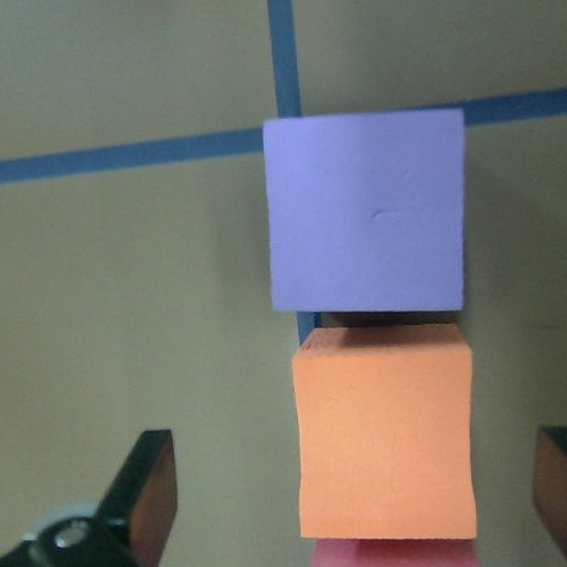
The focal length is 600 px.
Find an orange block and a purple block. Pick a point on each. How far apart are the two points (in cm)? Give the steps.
Orange block: at (382, 392), depth ≈ 19.0 cm
Purple block: at (365, 187), depth ≈ 17.7 cm
Gap in the image plane ≈ 6.3 cm
Depth gap = 19.0 - 17.7 = 1.3 cm
Straight-line distance = sqrt(gap in the image plane^2 + depth gap^2) = sqrt(6.3^2 + 1.3^2) = 6.4 cm
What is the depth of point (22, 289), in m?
0.27
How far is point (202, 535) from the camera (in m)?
0.27
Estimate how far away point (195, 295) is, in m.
0.26
